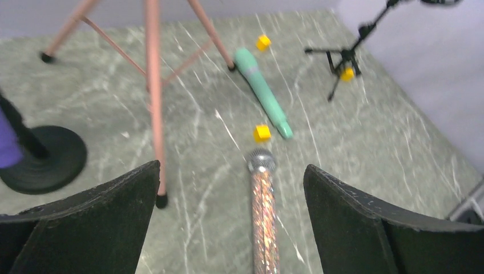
Which way must you shift to be aligned with the glittery microphone at (261, 158): left or right?
Answer:
Right
If the hand keeps moving straight where it points, how far until the fingertips are level with the glittery microphone at (261, 158) (inches)?
Answer:
Approximately 6.6 inches
What's the remaining forward stroke to the black round-base stand at (41, 174) (inches)?
Answer:
Approximately 3.8 inches
The black round-base stand at (41, 174): left or right of the hand?
Answer:
Left
